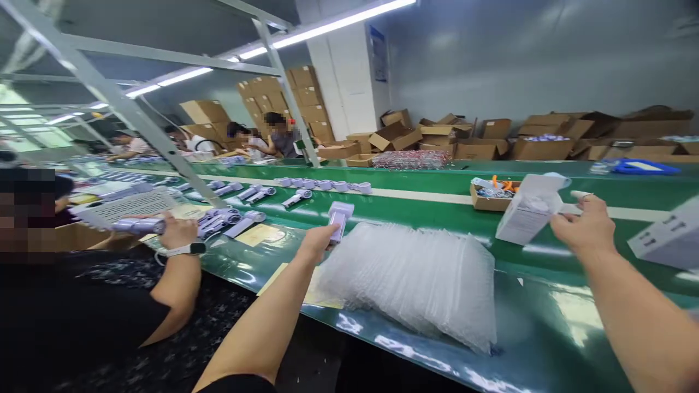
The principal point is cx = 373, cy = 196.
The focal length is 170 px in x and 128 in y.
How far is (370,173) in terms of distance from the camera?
1.251m

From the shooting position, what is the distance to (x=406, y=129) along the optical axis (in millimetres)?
2848

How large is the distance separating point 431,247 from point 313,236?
0.258 m

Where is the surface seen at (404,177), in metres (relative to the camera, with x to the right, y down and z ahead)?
(0.220, -0.177, 1.206)

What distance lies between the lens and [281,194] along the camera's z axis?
3.407 feet

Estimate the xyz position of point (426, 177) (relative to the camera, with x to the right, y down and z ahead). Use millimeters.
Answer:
(360, -167, 1154)

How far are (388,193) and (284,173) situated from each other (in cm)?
144.2

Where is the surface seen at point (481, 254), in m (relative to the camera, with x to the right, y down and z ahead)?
(0.255, 0.182, 0.401)

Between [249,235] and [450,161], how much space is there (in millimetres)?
1232

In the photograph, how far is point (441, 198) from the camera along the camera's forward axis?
2.470ft

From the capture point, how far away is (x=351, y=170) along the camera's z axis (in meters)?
1.310

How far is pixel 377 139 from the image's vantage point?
9.533ft

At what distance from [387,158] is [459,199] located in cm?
64.6

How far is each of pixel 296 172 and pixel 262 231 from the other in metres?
1.182

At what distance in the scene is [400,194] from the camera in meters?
0.828

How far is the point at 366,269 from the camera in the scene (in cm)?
35.1

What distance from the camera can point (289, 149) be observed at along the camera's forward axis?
81.52 inches

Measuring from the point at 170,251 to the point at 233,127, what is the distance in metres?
2.291
